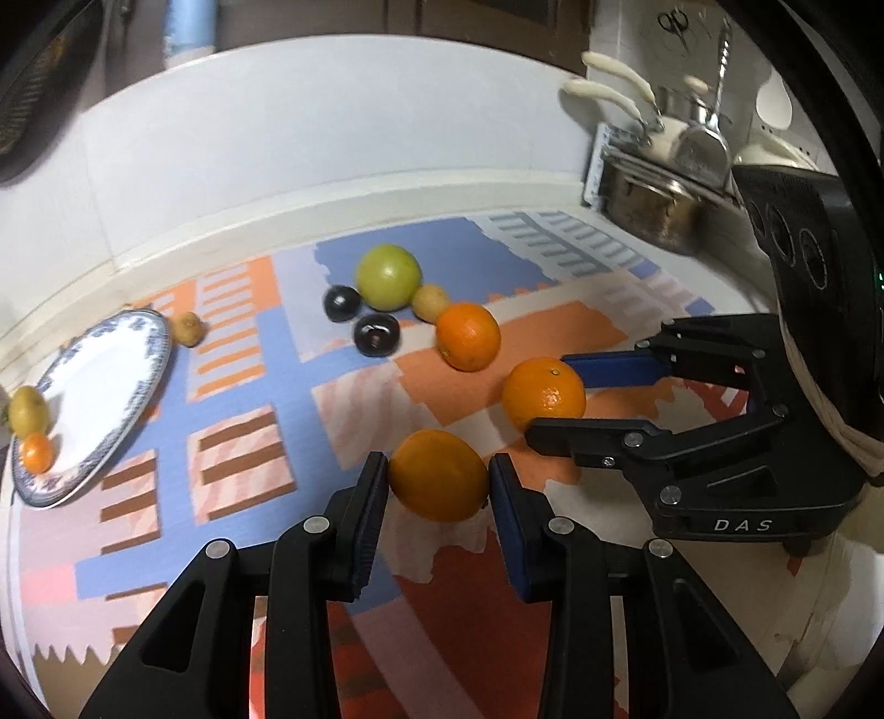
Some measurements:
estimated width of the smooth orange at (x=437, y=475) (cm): 3.7
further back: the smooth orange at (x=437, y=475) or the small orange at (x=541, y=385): small orange
